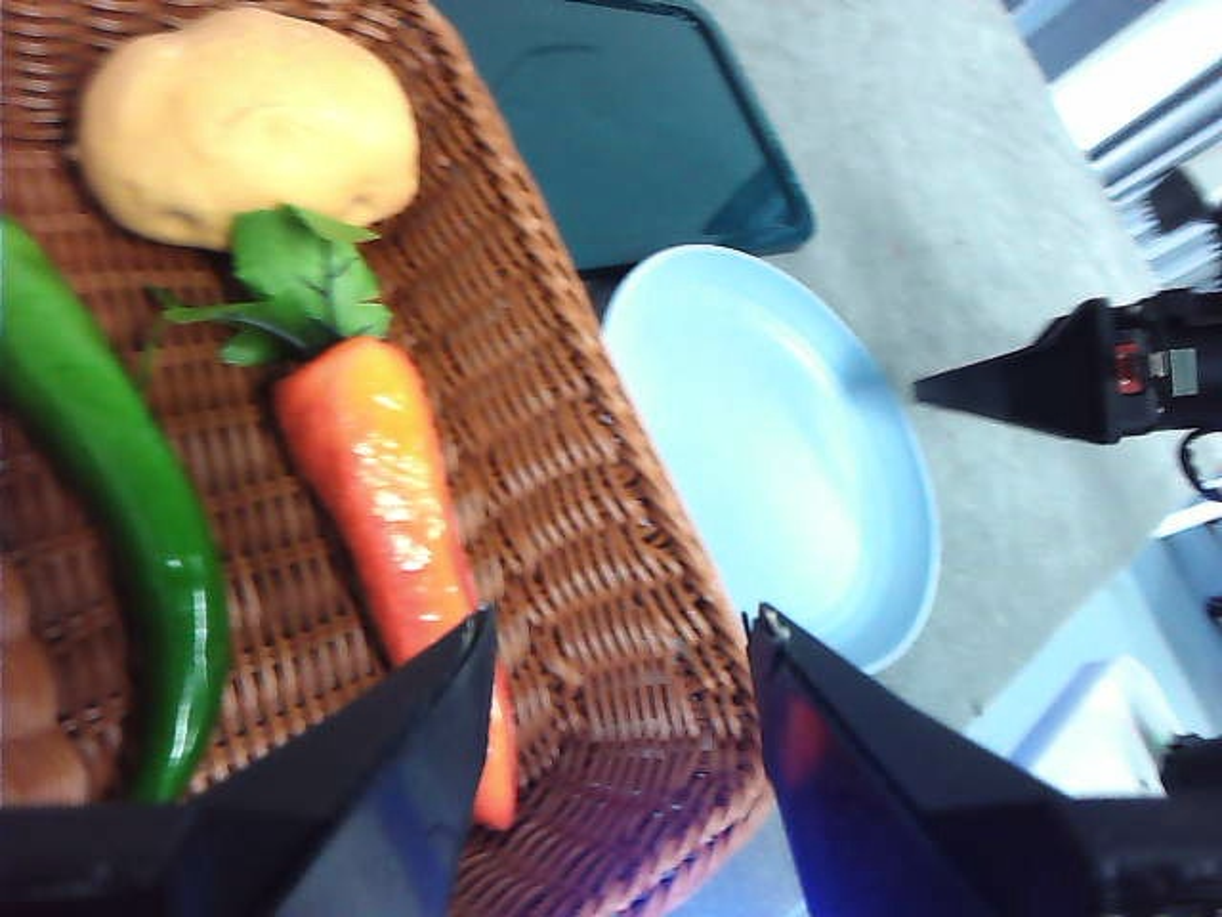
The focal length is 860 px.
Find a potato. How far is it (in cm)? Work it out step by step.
Location: (245, 117)
Endpoints: (72, 153), (409, 100)
Apparent size = sqrt((409 - 72)^2 + (153 - 100)^2) = 341 px
Real size ≈ 9.2 cm
Distance = focal length * real size / apparent size = 860 * 9.2 / 341 = 23.2 cm
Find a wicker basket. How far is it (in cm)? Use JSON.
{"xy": [573, 554], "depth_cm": 27.7}
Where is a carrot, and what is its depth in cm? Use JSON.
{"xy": [392, 528], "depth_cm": 23.7}
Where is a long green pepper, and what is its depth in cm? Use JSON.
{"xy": [113, 497], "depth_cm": 20.4}
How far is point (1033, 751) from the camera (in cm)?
44.7
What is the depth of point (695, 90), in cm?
49.4
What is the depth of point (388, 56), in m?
0.296
